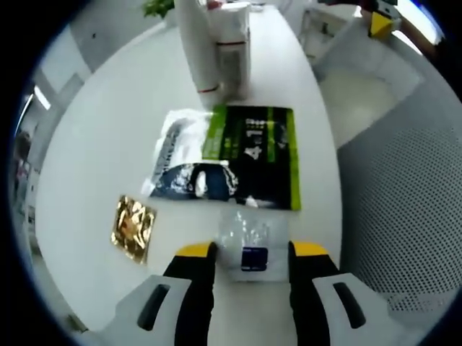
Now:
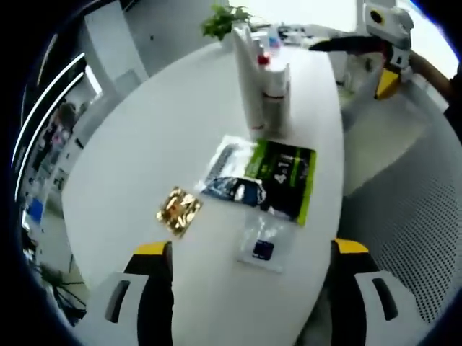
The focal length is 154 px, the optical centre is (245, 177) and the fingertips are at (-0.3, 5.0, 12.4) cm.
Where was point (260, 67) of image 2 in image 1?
[209, 11]
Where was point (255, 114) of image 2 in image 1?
[205, 71]
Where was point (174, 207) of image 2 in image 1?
[125, 223]
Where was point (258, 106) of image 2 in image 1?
[209, 60]
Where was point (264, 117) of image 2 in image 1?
[219, 76]
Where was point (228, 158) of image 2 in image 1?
[176, 139]
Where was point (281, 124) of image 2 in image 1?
[242, 82]
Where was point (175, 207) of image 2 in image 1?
[126, 223]
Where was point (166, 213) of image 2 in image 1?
[120, 234]
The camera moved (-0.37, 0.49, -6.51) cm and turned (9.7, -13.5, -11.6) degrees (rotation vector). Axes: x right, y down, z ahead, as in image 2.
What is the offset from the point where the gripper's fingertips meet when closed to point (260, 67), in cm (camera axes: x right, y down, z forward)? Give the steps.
Same point in image 1: (209, 11)
Lens distortion: too large to triangulate
Depth by eye ≈ 16.7 cm
Right of the camera ≈ 2.0 cm
Down from the camera ≈ -14.8 cm
From the fingertips = (right, down, depth) - fingertips = (2.0, -14.8, 16.7) - (-0.3, 5.0, 12.4) = (2.3, -19.8, 4.3) cm
Would closing now pinch that exact spot? no
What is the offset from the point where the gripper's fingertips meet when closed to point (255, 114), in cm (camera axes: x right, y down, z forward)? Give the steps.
Same point in image 1: (205, 71)
Lens distortion: too large to triangulate
Depth by eye ≈ 20.2 cm
Right of the camera ≈ 1.4 cm
Down from the camera ≈ -8.9 cm
From the fingertips = (right, down, depth) - fingertips = (1.4, -8.9, 20.2) - (-0.3, 5.0, 12.4) = (1.7, -13.9, 7.8) cm
Would closing now pinch that exact spot? no
